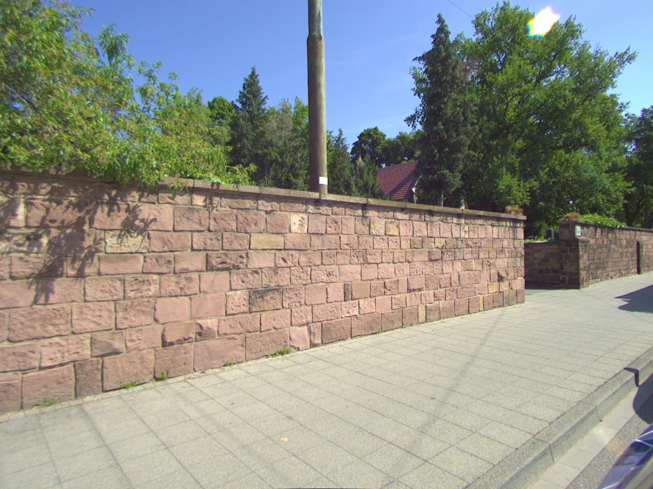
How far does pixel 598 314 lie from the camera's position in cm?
790

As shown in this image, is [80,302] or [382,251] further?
[382,251]

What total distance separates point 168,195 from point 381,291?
3406 millimetres

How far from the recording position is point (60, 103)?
10.8 feet

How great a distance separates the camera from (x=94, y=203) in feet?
11.8

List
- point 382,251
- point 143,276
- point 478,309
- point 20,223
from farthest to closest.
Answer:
point 478,309 → point 382,251 → point 143,276 → point 20,223

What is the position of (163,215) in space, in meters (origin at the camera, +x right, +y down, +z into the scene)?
(-1.62, -0.27, 3.98)

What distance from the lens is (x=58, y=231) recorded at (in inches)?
135

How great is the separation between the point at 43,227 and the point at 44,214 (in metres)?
0.11

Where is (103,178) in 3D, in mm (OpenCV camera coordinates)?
(-2024, -575, 3646)

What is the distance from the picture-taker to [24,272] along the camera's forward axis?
3.26 metres

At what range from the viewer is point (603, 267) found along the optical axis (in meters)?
14.3

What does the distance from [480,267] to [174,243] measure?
6.12 metres

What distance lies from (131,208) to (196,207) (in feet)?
2.11

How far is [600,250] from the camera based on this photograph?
14.2 metres

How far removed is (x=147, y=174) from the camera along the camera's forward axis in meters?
3.83

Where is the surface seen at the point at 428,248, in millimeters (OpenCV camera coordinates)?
(1733, 68, 6893)

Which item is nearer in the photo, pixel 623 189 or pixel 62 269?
pixel 62 269

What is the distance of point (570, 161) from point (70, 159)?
3204 cm

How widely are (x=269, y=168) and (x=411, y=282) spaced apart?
2032 cm

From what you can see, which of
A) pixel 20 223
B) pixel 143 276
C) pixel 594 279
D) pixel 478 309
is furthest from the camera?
pixel 594 279

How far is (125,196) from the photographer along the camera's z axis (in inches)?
149

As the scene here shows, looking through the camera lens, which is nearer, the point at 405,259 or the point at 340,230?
the point at 340,230
